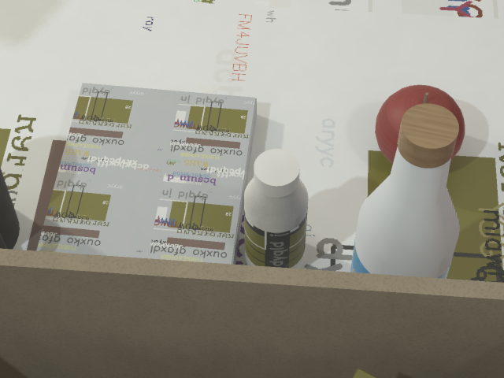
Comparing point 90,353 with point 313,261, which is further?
point 313,261

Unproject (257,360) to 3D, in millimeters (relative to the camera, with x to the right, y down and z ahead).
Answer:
(4, 104, 633)

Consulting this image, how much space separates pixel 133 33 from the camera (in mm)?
893

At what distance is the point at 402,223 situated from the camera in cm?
58.2

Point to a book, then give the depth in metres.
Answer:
(152,176), 0.780 metres

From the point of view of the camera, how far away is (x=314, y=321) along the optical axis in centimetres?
58.6

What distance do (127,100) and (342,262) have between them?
216mm

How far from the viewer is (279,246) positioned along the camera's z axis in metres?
0.71

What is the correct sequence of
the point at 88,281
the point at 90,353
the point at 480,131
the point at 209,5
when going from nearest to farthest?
the point at 88,281 < the point at 90,353 < the point at 480,131 < the point at 209,5

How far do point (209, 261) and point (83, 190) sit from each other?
0.372 ft

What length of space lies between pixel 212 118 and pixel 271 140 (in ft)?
0.17

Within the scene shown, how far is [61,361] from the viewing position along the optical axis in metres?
0.66

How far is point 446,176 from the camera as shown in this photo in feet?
1.85

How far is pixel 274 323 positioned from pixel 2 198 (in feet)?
0.80

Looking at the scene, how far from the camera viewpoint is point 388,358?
616 mm

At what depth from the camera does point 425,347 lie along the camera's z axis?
60.1 cm

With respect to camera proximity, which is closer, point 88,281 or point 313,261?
point 88,281

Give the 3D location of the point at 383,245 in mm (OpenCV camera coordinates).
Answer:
(76, 32, 596)
